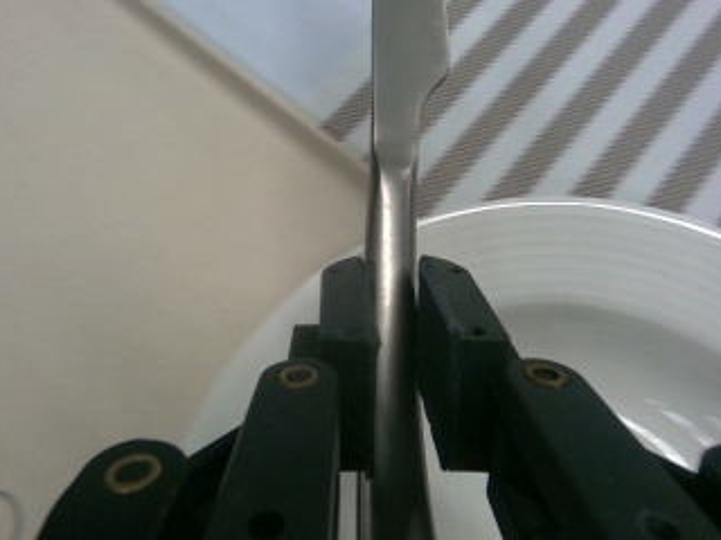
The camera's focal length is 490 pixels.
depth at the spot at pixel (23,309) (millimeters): 171
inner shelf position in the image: Not in the image.
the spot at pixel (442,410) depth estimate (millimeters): 79
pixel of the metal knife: (399,169)
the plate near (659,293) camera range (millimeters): 137
